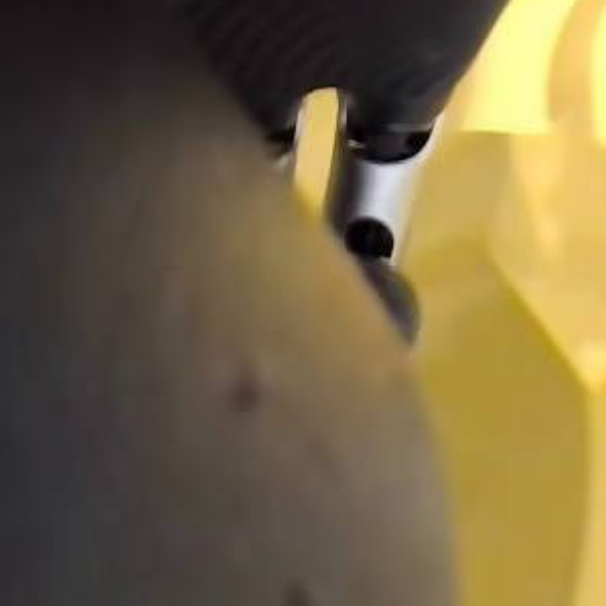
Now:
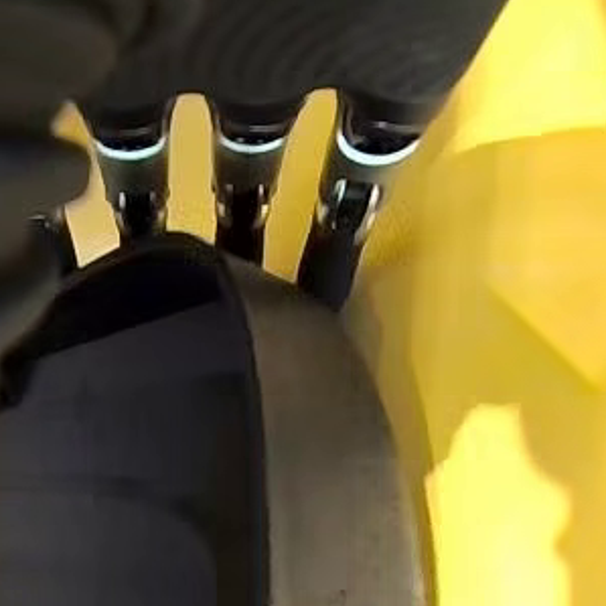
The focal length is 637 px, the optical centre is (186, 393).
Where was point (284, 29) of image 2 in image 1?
on the gripper
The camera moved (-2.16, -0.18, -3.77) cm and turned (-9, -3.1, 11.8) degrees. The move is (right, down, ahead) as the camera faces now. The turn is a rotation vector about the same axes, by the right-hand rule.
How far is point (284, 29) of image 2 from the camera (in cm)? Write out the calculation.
Same point in image 1: it moves with the camera, so can't triangulate
Depth by eye ≈ 7.5 cm
